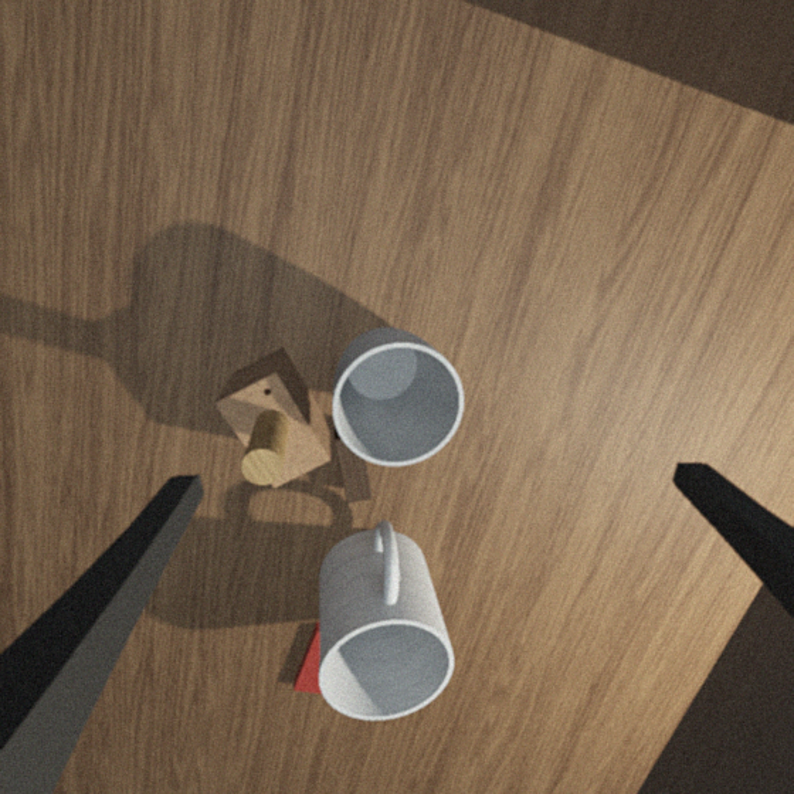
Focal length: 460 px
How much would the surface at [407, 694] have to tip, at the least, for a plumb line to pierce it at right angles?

90°

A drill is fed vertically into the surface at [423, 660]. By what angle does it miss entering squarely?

90°

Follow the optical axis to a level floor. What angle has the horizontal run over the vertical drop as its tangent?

23°

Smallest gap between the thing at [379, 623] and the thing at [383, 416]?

6.9cm

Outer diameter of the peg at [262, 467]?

2.0cm

